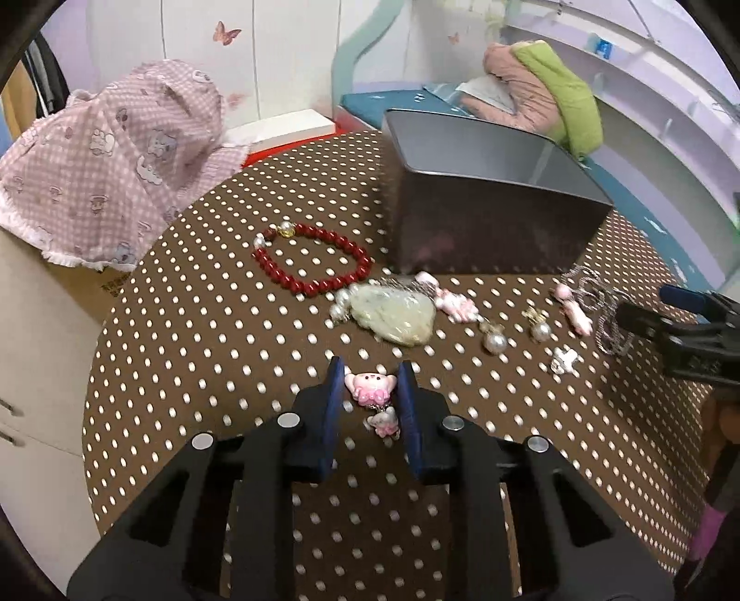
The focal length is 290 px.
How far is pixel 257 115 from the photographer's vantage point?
3.531ft

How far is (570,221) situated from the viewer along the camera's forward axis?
0.431ft

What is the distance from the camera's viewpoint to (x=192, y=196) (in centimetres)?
78.5

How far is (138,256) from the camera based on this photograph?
1.768ft

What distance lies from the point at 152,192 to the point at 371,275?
63.6cm

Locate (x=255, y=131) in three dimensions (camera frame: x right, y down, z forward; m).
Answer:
(-0.494, -0.719, 1.000)

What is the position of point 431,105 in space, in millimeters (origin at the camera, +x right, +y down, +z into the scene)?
(308, -963, 1161)

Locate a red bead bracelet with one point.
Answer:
[310,264]

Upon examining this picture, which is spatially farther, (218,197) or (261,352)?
(218,197)

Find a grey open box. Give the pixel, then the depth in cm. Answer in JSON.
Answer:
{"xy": [490, 204], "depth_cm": 12.3}

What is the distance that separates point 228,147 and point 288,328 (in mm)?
1088

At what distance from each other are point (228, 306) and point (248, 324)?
0.019 meters

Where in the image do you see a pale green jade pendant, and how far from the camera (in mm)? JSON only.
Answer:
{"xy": [398, 315], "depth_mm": 138}

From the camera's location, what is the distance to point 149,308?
0.459ft

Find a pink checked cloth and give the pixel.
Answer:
(111, 171)

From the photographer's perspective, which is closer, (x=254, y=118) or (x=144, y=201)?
(x=144, y=201)

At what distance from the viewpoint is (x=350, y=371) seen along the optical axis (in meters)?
0.129

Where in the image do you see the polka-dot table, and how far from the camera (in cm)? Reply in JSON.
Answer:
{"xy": [208, 324], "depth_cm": 13.8}

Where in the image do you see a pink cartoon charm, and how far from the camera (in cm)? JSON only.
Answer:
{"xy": [370, 385], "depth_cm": 11.6}

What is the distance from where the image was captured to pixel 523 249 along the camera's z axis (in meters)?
0.151

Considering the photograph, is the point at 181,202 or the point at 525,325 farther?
the point at 181,202

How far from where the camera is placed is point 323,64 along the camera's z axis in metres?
1.005
